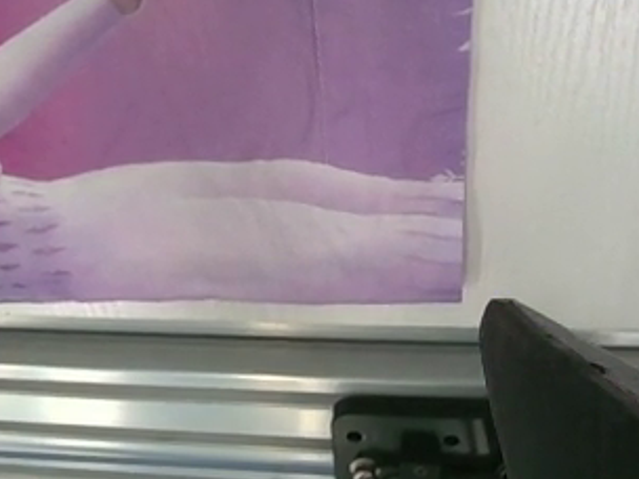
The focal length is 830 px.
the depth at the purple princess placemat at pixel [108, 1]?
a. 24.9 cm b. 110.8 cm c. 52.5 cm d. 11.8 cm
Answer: a.
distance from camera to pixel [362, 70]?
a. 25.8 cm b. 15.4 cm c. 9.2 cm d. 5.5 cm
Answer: a.
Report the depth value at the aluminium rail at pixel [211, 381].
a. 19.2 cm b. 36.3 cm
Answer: b.
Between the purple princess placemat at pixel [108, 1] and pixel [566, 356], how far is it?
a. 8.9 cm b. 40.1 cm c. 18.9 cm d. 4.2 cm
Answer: c.
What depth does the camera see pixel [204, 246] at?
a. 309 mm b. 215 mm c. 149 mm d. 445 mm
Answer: a.
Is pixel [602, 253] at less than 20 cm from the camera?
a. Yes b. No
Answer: b.
